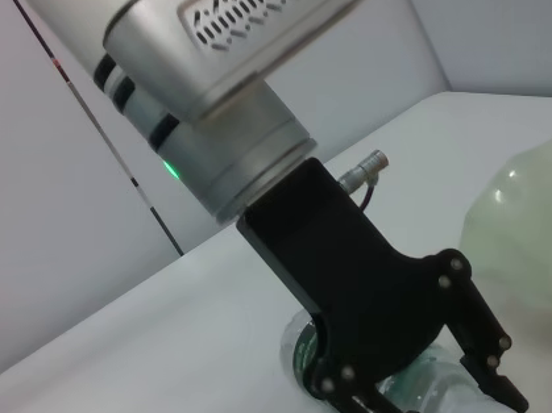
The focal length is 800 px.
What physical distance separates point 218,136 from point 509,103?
0.530m

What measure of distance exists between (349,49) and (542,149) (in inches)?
16.54

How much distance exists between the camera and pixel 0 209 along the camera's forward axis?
0.828 meters

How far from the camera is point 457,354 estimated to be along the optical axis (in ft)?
1.509

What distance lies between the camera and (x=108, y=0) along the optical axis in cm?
32.0

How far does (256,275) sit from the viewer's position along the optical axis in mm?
723

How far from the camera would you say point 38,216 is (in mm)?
842

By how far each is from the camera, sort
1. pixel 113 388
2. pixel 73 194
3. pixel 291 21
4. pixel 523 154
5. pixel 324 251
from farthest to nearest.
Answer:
pixel 73 194 > pixel 113 388 > pixel 523 154 > pixel 324 251 > pixel 291 21

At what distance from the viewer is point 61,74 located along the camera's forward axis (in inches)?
32.76

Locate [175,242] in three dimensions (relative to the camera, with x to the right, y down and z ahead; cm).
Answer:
(-11.2, 4.1, 90.5)

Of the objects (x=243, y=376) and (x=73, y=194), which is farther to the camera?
(x=73, y=194)

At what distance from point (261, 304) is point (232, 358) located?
0.071 m

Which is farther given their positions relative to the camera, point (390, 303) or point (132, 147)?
point (132, 147)

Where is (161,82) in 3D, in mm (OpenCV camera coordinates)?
(-41, -45, 295)

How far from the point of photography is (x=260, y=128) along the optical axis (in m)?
0.337

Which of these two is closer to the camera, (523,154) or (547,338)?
(547,338)

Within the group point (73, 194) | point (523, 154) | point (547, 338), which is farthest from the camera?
point (73, 194)

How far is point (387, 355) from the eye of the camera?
346 millimetres

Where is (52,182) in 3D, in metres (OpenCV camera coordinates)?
(-0.229, -0.025, 0.842)

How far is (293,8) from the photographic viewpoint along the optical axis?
0.974 feet

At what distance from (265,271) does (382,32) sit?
0.345 m

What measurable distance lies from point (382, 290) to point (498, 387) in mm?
78

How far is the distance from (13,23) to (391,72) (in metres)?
0.406
